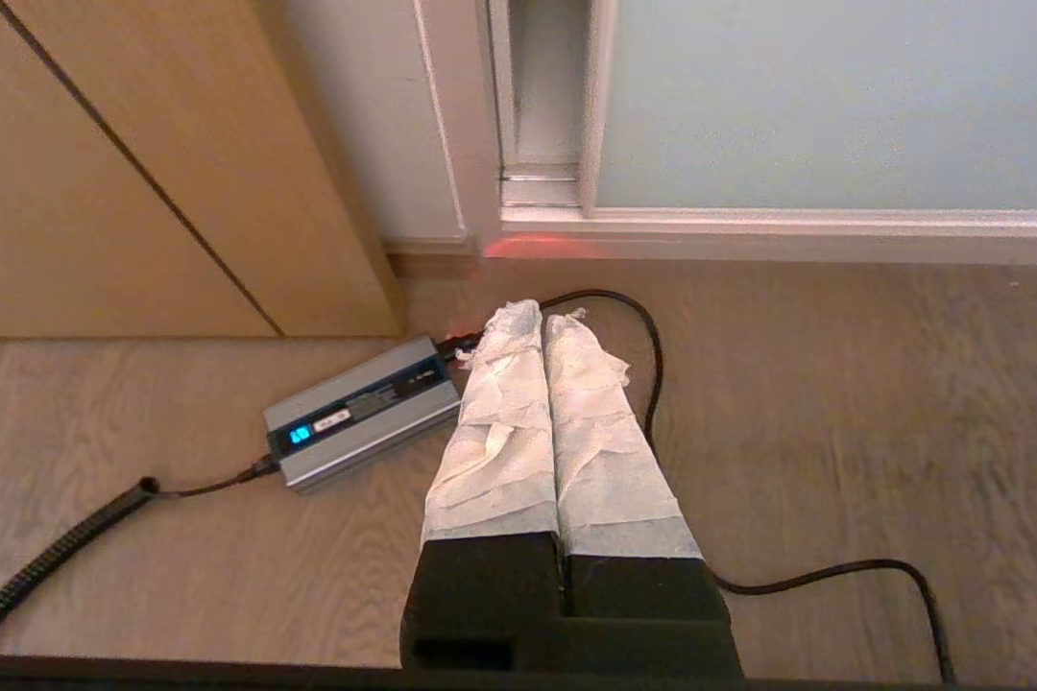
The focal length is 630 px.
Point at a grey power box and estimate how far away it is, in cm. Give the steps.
Position in the image: (392, 396)
Opposite edges: (273, 455), (447, 373)
Size in pixels = sqrt((447 - 273)**2 + (455 - 373)**2) = 192 px
True size ~ 21.8 cm
Depth = focal length * true size / size in pixels = 630 * 21.8 / 192 = 71.5 cm
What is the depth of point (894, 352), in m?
0.747
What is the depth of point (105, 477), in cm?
77.6
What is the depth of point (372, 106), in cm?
60.5
